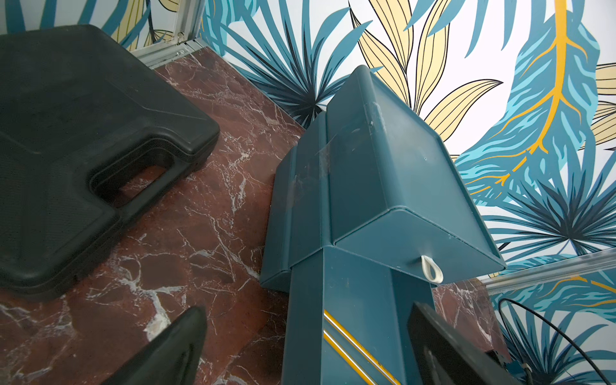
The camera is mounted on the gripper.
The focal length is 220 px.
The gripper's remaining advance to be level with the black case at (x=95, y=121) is 152 millimeters.
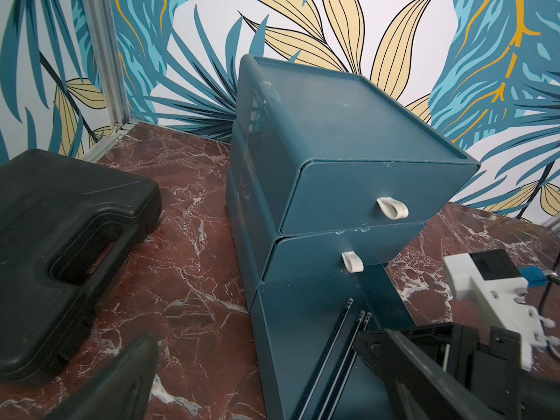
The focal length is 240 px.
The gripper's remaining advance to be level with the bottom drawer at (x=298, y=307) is 168 millimeters.
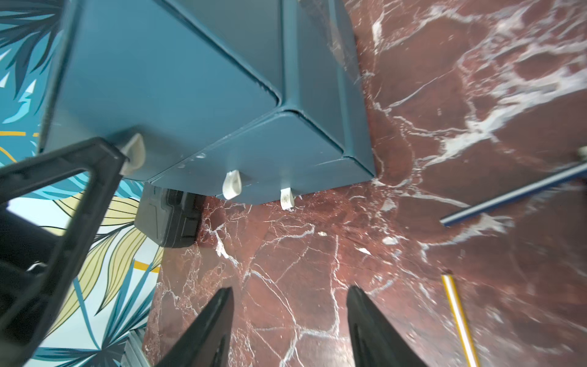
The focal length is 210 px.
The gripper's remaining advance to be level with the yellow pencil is 53 millimeters.
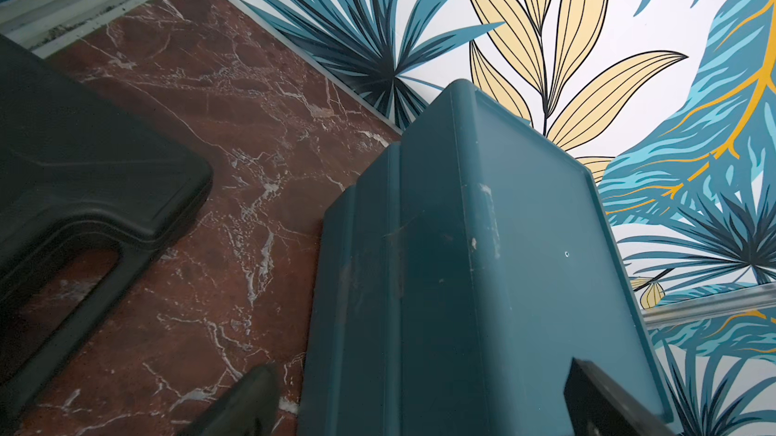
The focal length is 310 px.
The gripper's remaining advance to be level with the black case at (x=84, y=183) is 111 millimeters.
